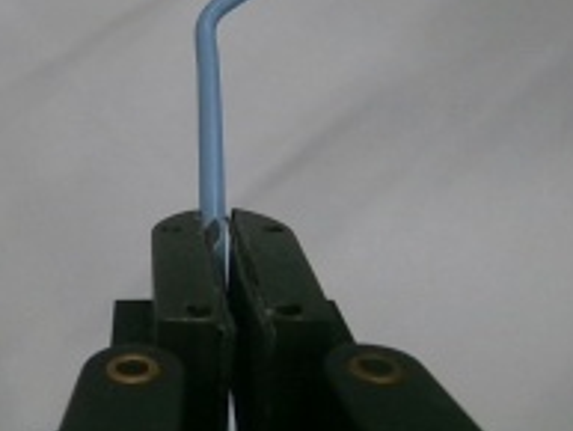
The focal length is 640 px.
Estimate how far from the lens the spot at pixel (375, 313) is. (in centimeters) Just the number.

19.0

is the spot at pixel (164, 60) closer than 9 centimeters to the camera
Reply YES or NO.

NO

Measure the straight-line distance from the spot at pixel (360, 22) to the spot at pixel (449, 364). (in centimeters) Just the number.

12.1

